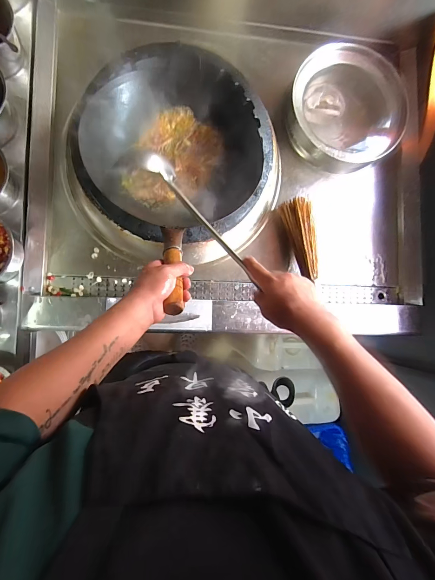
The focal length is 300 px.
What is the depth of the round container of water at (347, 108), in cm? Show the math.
Edge pixels: (347, 43), (347, 173)
Actual size: about 34.9 cm
Apparent size = 173 - 43 = 130 px
Distance from the camera = focal length * actual size / apparent size = 300 * 34.9 / 130 = 80.5 cm
